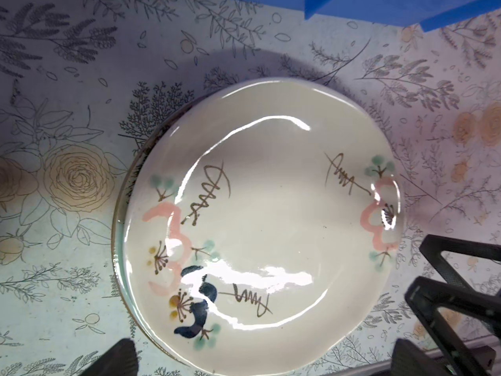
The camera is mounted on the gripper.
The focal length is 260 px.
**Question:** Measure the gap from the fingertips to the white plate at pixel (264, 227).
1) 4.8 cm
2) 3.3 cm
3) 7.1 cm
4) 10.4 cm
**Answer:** 4

